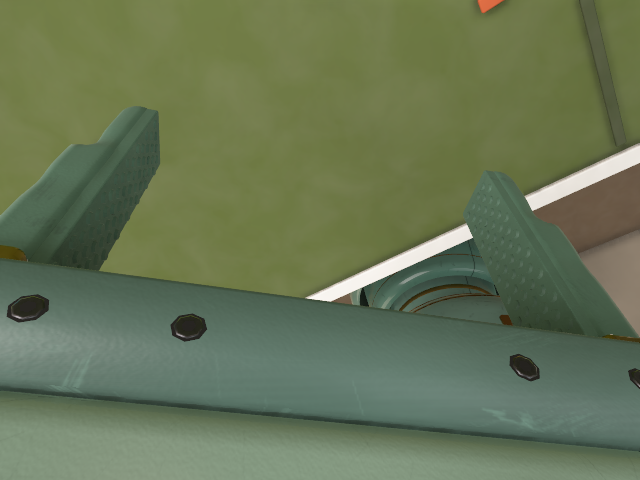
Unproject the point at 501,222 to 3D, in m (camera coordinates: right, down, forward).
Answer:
(0.057, -0.005, 0.135)

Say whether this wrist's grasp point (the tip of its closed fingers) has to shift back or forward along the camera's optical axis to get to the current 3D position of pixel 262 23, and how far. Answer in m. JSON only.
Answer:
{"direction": "forward", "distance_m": 0.143}

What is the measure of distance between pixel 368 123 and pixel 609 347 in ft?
0.947

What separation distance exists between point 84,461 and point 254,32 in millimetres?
304

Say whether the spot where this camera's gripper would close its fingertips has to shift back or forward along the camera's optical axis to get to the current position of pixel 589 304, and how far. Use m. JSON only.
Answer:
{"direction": "back", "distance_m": 0.049}

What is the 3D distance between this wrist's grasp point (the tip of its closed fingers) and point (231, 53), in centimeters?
20.0

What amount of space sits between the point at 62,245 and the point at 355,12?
0.875 ft

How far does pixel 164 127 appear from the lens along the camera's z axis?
0.342m

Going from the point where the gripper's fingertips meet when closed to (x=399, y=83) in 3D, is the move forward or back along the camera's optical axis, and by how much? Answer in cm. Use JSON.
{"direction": "forward", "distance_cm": 16.9}

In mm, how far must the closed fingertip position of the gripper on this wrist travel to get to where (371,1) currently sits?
192

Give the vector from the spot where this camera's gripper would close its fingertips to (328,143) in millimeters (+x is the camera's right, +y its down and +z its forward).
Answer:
(6, -53, 200)

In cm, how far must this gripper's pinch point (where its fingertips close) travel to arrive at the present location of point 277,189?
23.2

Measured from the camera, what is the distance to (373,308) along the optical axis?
69 millimetres

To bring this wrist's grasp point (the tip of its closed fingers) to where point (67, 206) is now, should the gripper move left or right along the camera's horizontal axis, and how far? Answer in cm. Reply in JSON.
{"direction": "left", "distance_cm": 5.5}

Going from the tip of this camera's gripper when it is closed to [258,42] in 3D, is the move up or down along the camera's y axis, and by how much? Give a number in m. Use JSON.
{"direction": "up", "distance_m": 0.113}

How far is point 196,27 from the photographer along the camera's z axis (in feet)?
0.970

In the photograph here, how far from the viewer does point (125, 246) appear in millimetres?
421

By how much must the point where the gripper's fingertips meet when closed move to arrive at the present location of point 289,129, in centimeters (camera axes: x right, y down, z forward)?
(-2.6, -6.2, 19.2)

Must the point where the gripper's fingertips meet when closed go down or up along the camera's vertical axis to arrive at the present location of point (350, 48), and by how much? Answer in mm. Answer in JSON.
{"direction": "up", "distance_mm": 110}

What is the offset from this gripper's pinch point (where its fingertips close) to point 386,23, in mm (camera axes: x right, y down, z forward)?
(44, -122, 143)
